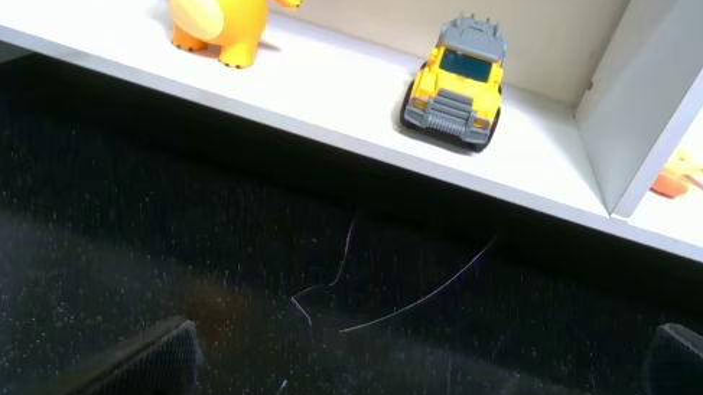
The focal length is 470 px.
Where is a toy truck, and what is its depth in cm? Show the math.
Position in the image: (451, 105)
Opposite edges: (423, 65), (501, 91)
Apparent size = √((501 - 423)² + (91 - 65)²) = 82 px
Real size ≈ 5.3 cm
Distance from the camera = focal length · real size / apparent size = 470 · 5.3 / 82 = 30.4 cm
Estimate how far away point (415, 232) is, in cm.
38.8
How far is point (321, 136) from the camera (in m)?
0.305
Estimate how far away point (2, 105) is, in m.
0.392
